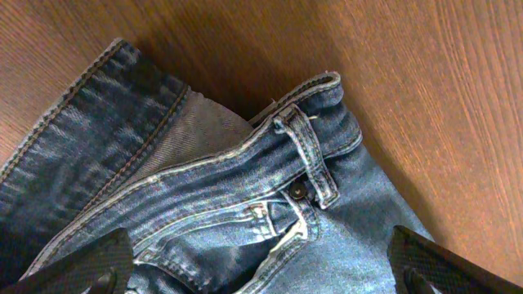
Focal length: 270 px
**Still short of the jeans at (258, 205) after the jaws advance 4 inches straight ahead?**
no

